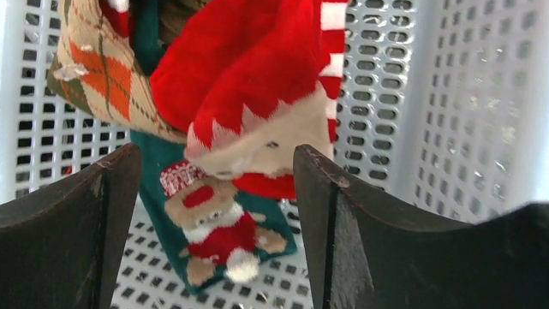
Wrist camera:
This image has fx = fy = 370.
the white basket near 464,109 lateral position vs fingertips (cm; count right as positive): 11.2
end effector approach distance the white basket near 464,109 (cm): 2.2
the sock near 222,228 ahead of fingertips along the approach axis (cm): 1.2
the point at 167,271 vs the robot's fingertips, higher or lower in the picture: lower
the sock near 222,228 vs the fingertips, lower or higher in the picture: lower
